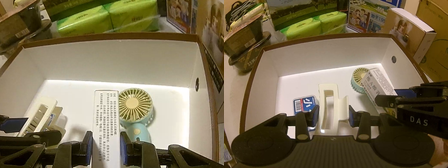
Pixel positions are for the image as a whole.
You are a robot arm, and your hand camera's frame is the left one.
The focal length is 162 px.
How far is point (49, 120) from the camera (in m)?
0.19
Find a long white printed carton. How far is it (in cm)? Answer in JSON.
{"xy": [106, 126], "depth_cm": 13.6}
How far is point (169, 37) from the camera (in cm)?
20.9
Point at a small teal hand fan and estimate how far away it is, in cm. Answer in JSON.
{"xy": [136, 111], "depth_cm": 23.8}
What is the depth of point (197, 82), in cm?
20.0
